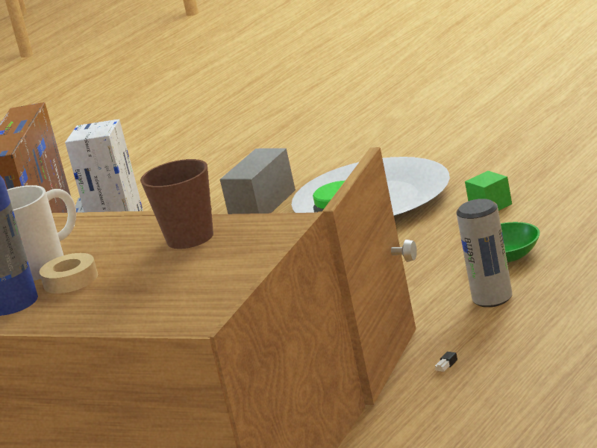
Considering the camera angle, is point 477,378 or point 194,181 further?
point 477,378

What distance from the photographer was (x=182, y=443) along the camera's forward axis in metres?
1.766

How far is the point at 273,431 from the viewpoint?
1809mm

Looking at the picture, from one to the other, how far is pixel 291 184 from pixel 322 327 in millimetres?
799

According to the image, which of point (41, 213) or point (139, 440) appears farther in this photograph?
point (41, 213)

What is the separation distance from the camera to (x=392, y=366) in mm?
2094

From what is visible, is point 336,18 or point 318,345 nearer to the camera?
point 318,345

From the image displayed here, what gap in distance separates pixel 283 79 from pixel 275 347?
149.0 centimetres

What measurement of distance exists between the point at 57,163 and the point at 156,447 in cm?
78.7

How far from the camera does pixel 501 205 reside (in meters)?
2.480

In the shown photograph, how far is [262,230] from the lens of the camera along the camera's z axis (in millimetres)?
1919

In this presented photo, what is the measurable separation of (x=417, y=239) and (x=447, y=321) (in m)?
0.275

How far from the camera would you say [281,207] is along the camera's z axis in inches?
104.79

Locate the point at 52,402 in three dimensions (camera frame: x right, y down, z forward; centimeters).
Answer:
(-26.2, 19.0, 181.4)

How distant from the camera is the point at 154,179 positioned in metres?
1.935

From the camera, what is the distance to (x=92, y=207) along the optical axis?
8.349 feet

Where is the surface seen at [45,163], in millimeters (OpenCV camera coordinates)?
(-359, -85, 2411)
